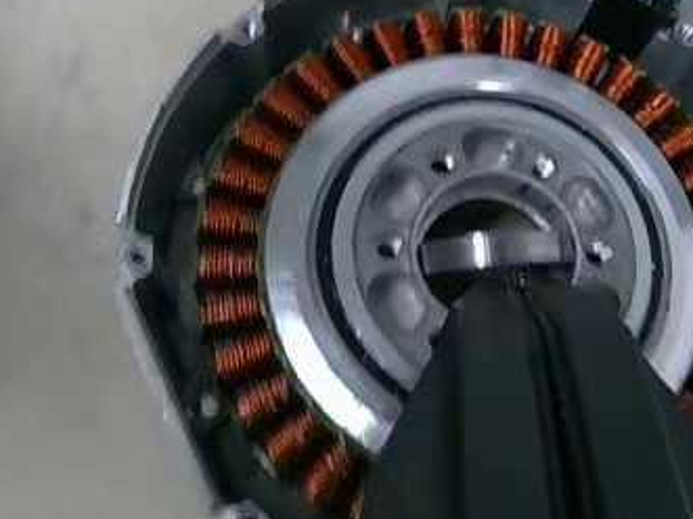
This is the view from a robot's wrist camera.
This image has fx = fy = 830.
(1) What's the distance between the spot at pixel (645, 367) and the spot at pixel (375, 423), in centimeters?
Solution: 4.0 centimeters
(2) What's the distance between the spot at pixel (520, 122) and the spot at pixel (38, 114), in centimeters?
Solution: 7.6 centimeters
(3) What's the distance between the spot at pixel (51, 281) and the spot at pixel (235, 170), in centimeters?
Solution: 3.7 centimeters
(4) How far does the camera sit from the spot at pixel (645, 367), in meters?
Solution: 0.073 meters
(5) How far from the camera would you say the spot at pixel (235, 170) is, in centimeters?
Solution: 11.0 centimeters
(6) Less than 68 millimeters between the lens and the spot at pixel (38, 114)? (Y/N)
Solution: N
